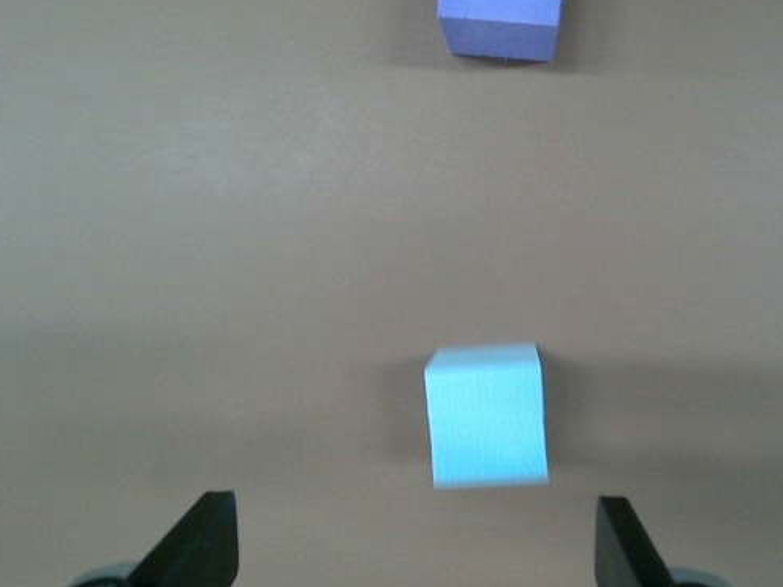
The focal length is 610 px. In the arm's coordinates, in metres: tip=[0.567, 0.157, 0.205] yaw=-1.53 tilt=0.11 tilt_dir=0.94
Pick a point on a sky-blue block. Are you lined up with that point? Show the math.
Sky-blue block: pixel (484, 388)
Going straight down, the gripper lands at: (463, 393)
Offset right in the image ≈ 0.011 m
Offset up in the image ≈ 0.003 m
Image right, in the arm's axes = (cos(yaw), sin(yaw)) = (cos(-1.53), sin(-1.53)) = (0.041, -0.999)
Image up, in the arm's axes = (-sin(yaw), cos(yaw)) = (0.999, 0.041)
Move = offset right × image right + offset up × image up = 0.011 × (0.041, -0.999) + 0.003 × (0.999, 0.041) = (0.003, -0.011) m
Target = tip + move = (0.567, 0.157) + (0.003, -0.011) = (0.570, 0.146) m
Distance to move = √(0.003² + (-0.011)²) = 0.011 m
Lined up (within 0.02 m)? 0.011 < 0.02, so yes
